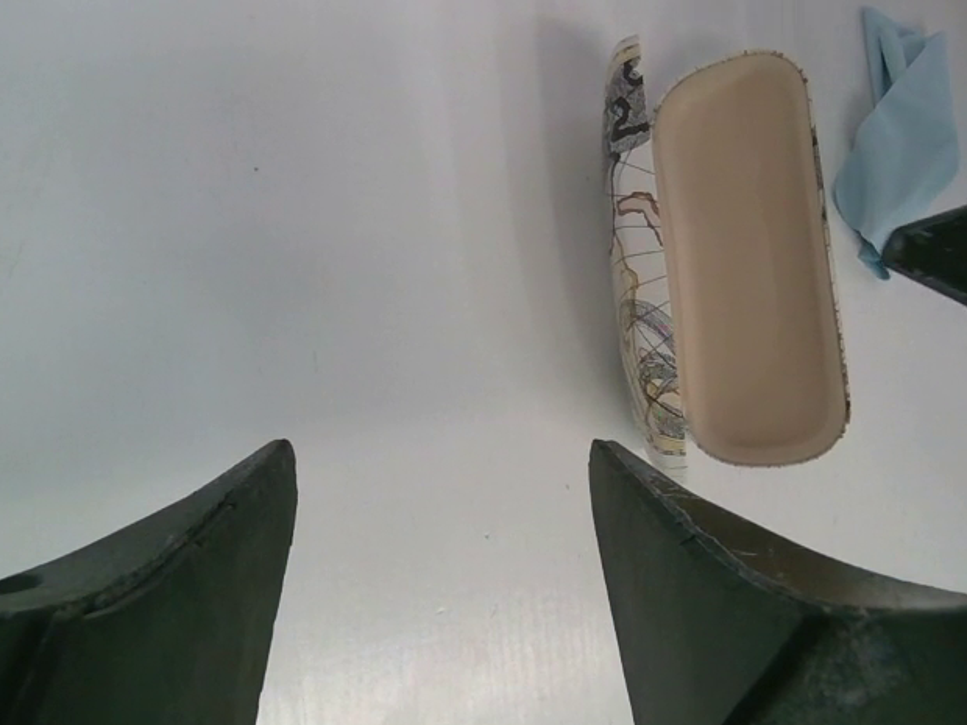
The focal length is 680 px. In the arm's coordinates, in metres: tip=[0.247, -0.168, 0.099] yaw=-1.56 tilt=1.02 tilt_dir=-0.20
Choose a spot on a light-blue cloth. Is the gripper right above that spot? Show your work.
Light-blue cloth: pixel (902, 162)
Spot straight below the gripper: (360, 455)
Gap right in the picture ≈ 0.246 m
Gap up in the picture ≈ 0.132 m
Picture right, in the arm's axes = (cos(yaw), sin(yaw)) = (cos(-1.56), sin(-1.56)) = (0.011, -1.000)
Picture up, in the arm's axes = (-sin(yaw), cos(yaw)) = (1.000, 0.011)
Move = gap right * picture right + gap up * picture up = 0.246 * (0.011, -1.000) + 0.132 * (1.000, 0.011) = (0.135, -0.245) m
Goal = tip + move = (0.247, -0.168) + (0.135, -0.245) = (0.382, -0.413) m
Length of the move = sqrt(0.135^2 + (-0.245)^2) = 0.280 m
Lined up (within 0.02 m)? 0.280 >= 0.02, so no
